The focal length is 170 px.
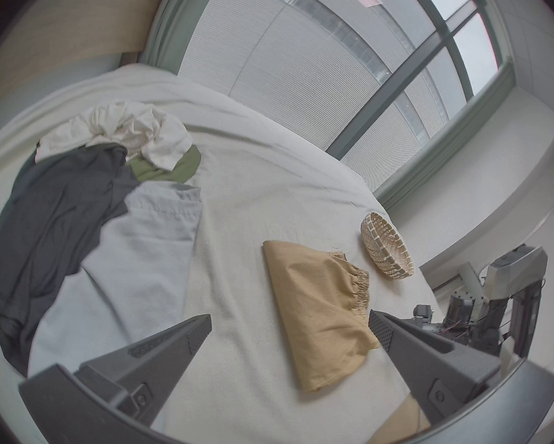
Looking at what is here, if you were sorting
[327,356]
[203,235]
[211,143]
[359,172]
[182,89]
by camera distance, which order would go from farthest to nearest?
[359,172]
[182,89]
[211,143]
[203,235]
[327,356]

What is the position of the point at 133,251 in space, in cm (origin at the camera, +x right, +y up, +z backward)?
(-17.8, -3.4, -17.1)

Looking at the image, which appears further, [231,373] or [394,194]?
[394,194]

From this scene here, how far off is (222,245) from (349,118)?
150.1cm

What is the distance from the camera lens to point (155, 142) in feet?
0.897

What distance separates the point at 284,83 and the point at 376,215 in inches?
41.70

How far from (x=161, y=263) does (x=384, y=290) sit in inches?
22.25

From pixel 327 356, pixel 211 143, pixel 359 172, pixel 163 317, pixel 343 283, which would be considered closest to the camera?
pixel 163 317

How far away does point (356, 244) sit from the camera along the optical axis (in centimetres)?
52.5

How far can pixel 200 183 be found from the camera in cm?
33.0

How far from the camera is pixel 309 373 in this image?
17.1cm

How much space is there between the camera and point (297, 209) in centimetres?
46.5

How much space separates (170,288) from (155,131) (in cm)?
30.4

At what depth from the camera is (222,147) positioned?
45.7 centimetres

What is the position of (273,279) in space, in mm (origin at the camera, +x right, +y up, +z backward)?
(-6, -94, -268)

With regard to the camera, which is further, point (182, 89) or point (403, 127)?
point (403, 127)

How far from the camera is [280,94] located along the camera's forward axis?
1037 millimetres

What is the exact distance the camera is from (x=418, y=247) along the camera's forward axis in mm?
1533

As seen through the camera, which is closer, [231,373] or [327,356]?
[231,373]

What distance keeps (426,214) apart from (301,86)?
71.36 inches

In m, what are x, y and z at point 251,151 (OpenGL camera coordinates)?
(-0.085, 0.231, -0.533)

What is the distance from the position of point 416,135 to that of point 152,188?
200.6cm

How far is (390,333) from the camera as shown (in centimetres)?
6.0
